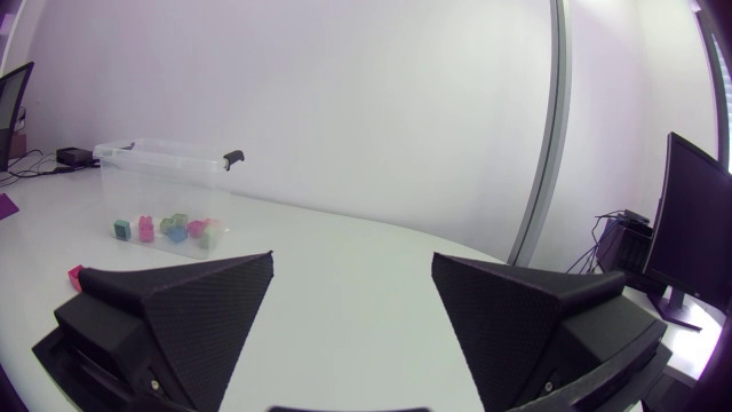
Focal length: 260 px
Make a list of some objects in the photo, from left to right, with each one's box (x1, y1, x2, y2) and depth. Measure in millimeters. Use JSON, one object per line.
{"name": "clear plastic bin", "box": [94, 140, 244, 259], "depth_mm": 351}
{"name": "pink block", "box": [138, 225, 154, 243], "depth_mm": 358}
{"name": "blue block", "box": [167, 227, 188, 244], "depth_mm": 372}
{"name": "pink block", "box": [188, 221, 208, 238], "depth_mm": 377}
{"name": "light green block", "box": [198, 227, 218, 249], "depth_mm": 391}

